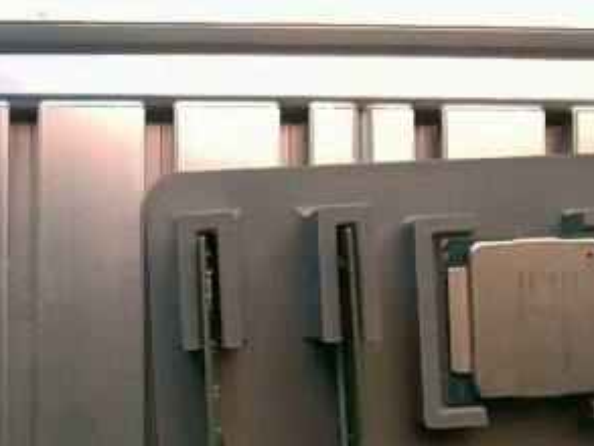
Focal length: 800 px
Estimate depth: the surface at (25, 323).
roughly 228 mm

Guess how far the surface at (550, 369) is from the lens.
roughly 221 mm

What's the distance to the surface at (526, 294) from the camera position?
roughly 222 mm

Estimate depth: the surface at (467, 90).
roughly 251 mm

